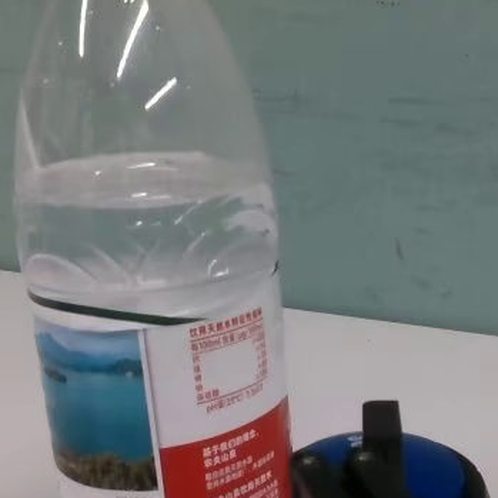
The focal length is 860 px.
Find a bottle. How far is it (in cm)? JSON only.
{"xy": [150, 298], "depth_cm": 19.6}
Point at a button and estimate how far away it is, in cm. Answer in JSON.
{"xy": [427, 467], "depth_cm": 30.2}
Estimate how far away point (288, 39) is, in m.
0.53
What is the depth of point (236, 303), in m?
0.21
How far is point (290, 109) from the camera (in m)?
0.54
